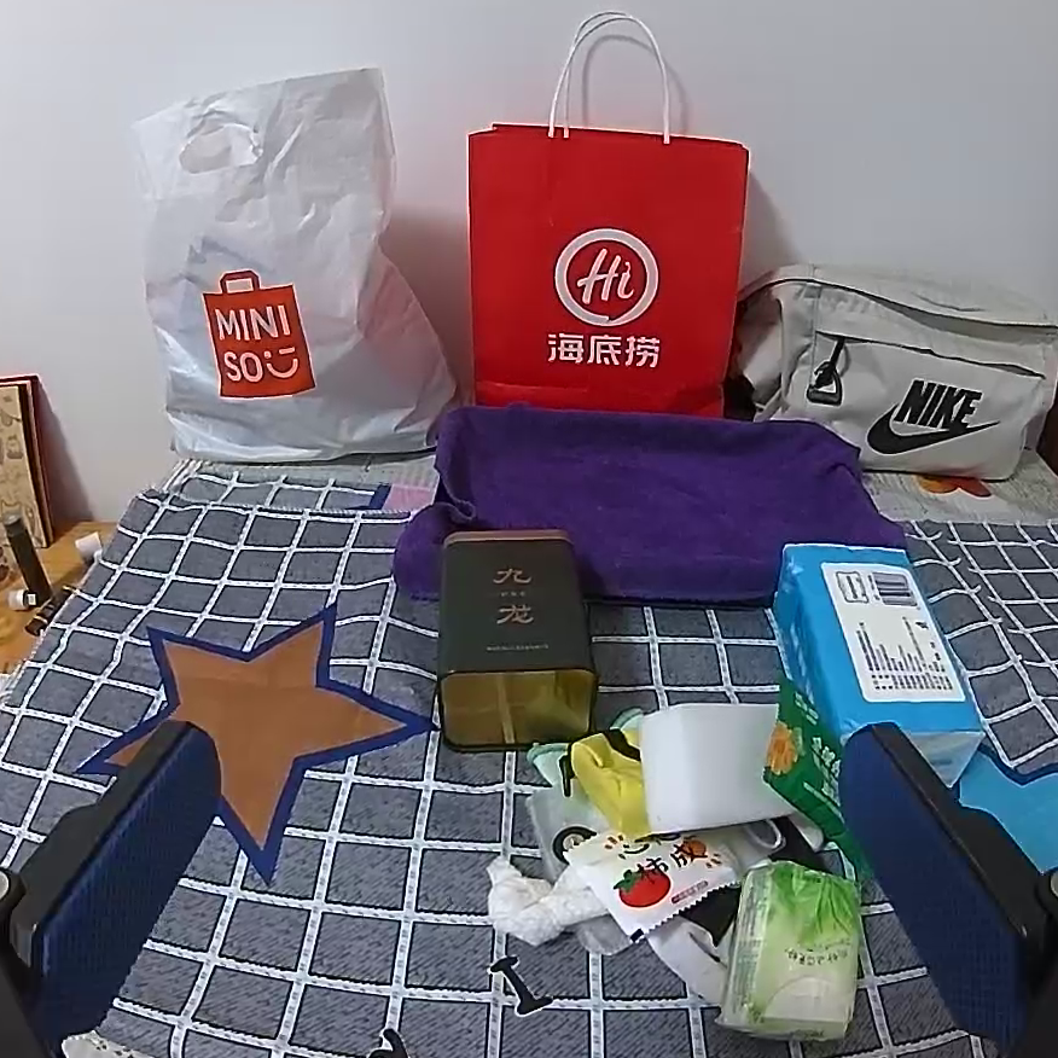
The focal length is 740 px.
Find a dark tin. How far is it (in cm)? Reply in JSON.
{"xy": [510, 637], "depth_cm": 37.3}
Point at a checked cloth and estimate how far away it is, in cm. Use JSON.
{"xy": [327, 899], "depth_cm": 30.4}
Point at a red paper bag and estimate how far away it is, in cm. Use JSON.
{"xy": [605, 271], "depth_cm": 58.8}
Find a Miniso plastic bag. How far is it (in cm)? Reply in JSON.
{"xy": [285, 280], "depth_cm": 50.5}
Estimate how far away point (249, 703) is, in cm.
40.0
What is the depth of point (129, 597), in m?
0.470
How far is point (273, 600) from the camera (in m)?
0.481
